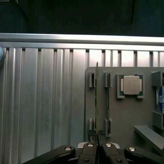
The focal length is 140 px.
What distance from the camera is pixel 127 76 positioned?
1.043 ft

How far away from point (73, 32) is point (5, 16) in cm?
62.6

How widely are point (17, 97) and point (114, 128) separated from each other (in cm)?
24.7

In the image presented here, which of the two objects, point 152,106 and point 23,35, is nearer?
point 152,106

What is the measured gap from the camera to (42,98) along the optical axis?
33.3 centimetres

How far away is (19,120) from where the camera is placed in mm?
333

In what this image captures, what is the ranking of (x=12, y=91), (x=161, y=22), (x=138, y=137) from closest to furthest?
(x=138, y=137)
(x=12, y=91)
(x=161, y=22)

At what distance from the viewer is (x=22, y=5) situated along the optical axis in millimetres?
1259

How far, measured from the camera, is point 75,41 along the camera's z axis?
34.0 centimetres

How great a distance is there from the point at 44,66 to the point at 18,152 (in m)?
0.219

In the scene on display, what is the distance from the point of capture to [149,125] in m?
0.312

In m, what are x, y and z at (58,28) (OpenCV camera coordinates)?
(-0.211, -0.487, 1.233)

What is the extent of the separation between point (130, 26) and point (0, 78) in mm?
1203

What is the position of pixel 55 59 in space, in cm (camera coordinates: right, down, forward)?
(-6.6, -5.7, 34.1)

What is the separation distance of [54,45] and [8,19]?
1.187m

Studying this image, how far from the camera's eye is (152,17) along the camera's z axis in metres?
1.222

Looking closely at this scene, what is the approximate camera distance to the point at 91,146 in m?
0.104

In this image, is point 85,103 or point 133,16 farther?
point 133,16

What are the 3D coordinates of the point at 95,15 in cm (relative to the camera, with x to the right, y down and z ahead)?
(12.5, -61.6, 123.6)

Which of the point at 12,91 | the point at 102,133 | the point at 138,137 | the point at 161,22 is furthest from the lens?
the point at 161,22

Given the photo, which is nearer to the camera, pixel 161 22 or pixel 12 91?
pixel 12 91

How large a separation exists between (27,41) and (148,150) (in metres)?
0.400

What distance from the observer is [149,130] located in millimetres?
285
